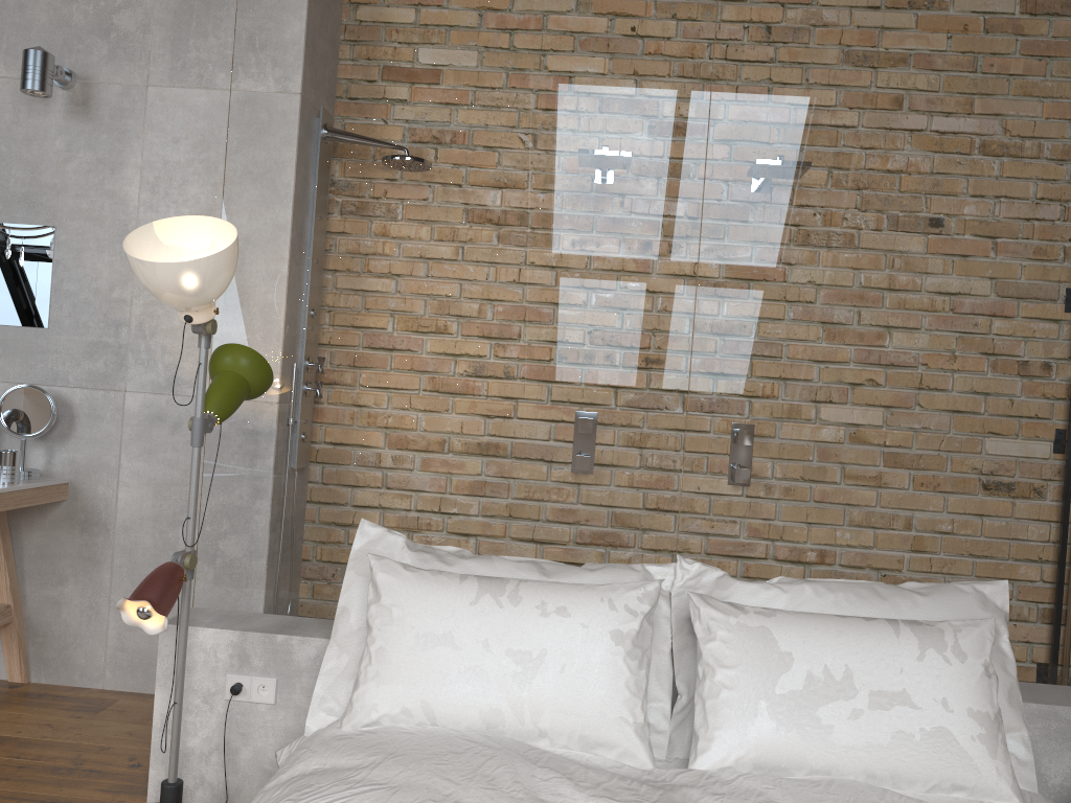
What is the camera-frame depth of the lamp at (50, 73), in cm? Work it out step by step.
Opposite edges: (20, 77), (75, 77)
Actual span across the view ≈ 19.5 cm
Apparent span = 75 − 20 = 55 px
Focal length ≈ 930 px
Depth = focal length × actual span / apparent span = 930 × 19.5 / 55 = 329.7 cm
